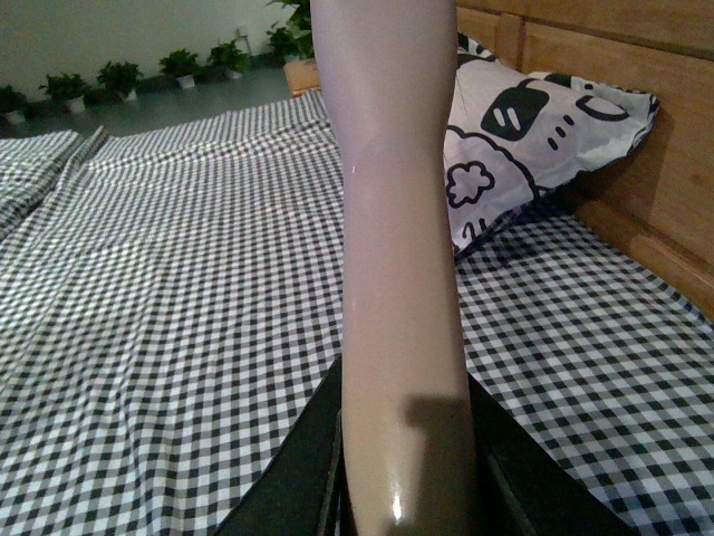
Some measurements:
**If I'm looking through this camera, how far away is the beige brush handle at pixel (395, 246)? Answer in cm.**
Roughly 8.9 cm.

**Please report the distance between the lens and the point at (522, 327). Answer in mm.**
Roughly 515 mm.

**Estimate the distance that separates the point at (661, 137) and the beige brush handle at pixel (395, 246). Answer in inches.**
Roughly 22.2 in.

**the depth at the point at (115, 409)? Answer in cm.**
Roughly 51.2 cm.

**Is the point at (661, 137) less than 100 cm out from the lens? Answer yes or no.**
Yes.

